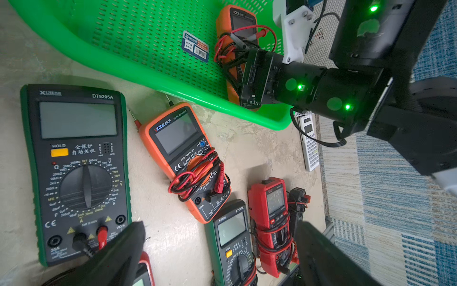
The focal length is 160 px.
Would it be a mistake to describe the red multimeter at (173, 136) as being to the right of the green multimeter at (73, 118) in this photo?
No
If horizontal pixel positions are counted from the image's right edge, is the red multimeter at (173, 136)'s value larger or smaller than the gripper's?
Larger
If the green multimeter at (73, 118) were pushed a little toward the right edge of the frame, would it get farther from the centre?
No
